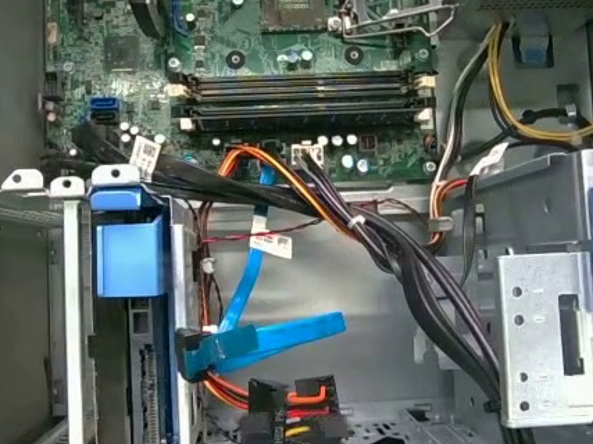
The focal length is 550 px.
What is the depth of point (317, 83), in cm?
33.8
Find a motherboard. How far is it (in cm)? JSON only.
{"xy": [220, 18], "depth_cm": 34.9}
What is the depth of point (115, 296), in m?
0.20
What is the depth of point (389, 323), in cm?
35.5
